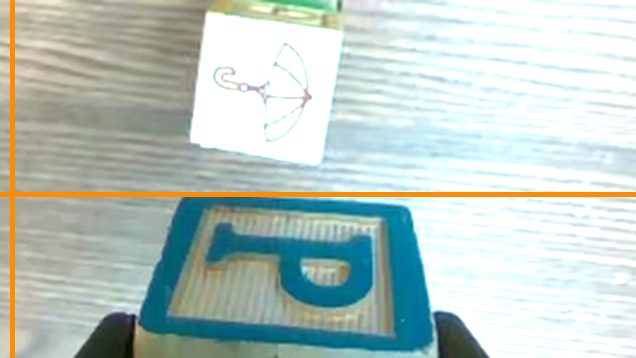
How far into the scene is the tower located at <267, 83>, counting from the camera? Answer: Approx. 16.8 centimetres
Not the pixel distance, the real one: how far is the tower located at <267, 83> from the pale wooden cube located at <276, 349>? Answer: Approx. 9.6 centimetres
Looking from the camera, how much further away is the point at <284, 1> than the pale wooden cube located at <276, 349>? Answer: Approx. 10.7 centimetres
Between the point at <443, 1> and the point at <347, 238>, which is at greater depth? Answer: The point at <443, 1>
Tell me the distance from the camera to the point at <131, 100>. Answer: Approx. 26.4 centimetres
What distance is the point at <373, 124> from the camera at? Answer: Approx. 26.7 centimetres
